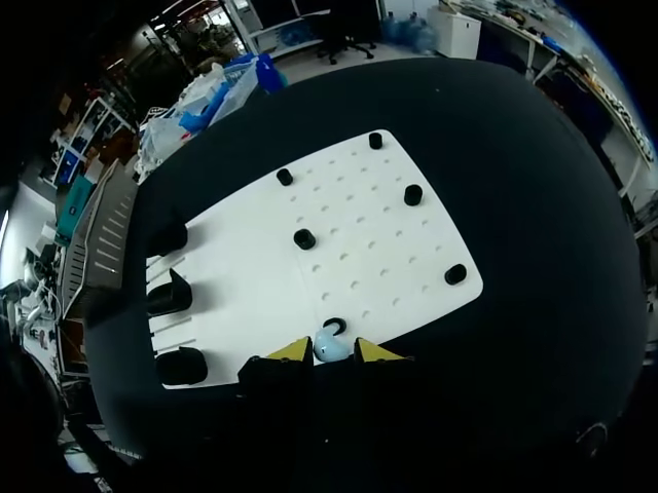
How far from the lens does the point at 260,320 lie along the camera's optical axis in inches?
5.59

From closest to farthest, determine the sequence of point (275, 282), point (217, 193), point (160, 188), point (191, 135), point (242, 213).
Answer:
point (275, 282)
point (242, 213)
point (217, 193)
point (160, 188)
point (191, 135)

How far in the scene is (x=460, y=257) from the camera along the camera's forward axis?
0.126m

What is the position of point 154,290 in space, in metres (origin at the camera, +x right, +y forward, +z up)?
(-0.156, 0.141, -0.028)

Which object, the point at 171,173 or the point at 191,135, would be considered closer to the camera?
the point at 171,173

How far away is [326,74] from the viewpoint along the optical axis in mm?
237

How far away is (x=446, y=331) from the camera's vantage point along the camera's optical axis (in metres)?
0.123

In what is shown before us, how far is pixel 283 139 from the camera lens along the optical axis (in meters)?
0.202

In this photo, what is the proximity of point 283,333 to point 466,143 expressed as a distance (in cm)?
22.8

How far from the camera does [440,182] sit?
0.499ft

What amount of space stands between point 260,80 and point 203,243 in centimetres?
111.3

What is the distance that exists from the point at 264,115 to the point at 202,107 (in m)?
0.441

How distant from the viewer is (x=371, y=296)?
0.132 metres

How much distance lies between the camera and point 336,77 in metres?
0.228

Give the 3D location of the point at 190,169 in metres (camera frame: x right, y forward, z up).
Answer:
(-0.194, 0.230, 0.119)

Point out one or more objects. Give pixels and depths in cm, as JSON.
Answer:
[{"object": "small light blue earbud", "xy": [332, 344], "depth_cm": 9.7}, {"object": "white board", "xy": [360, 236], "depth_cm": 14.4}, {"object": "stands", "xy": [170, 297], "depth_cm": 13.1}]

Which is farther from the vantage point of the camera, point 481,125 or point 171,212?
point 171,212

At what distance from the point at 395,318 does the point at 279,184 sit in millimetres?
137
